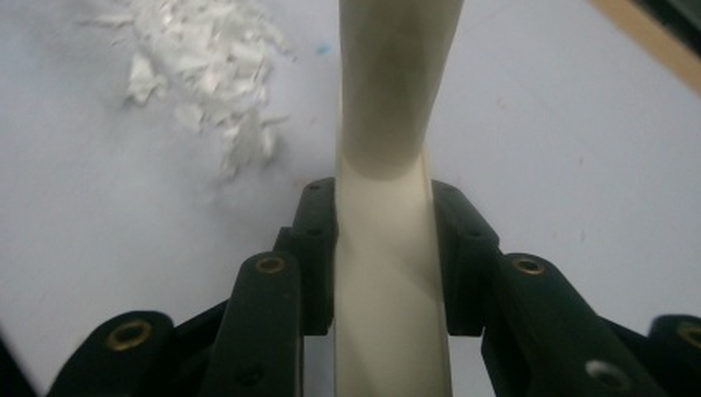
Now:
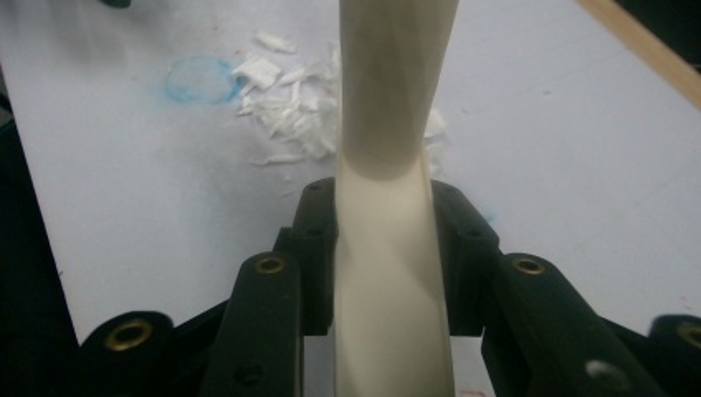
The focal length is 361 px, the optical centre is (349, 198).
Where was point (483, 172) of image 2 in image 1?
[318, 15]
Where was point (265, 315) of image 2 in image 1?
on the gripper
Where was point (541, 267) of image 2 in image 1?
on the gripper
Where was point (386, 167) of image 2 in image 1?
moved
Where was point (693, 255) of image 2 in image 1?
[510, 70]
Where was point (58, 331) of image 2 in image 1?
out of view
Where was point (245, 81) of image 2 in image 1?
out of view
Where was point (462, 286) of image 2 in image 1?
on the gripper
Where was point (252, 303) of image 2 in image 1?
on the gripper
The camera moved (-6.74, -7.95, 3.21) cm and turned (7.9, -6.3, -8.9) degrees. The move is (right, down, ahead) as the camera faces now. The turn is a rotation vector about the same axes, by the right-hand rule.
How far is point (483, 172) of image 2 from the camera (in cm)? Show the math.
Same point in image 1: (318, 15)
Lens distortion: small
Without the rotation = (318, 15) rotated by (-7.9, 6.3, 8.9) degrees = (382, 74)
Parallax in x = 382 - 483 = -101 px
Pixels from centre = 382 - 349 = 33 px
Depth = (focal length × move right - pixels from centre × move ahead) / parallax = (361 × (-6.74) - 33 × 3.21) / (-101) = (-2433.14 - 105.93) / (-101) = -2539.07 / (-101) = 25.1 cm
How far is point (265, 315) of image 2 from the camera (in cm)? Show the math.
Same point in image 1: it moves with the camera, so can't triangulate
Estimated depth ≈ 5.9 cm
